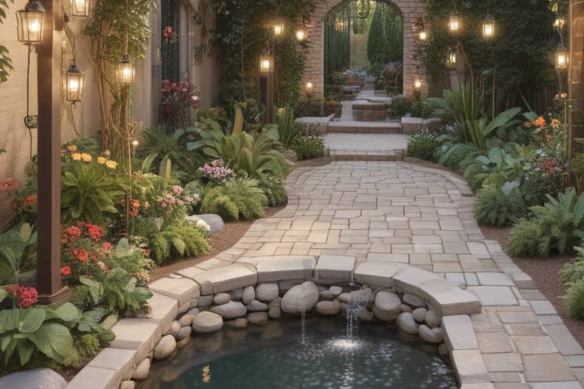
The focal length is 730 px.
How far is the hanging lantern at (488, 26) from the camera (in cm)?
1145.3
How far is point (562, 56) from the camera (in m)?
9.12
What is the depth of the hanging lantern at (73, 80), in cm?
606.6
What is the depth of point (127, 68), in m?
7.29
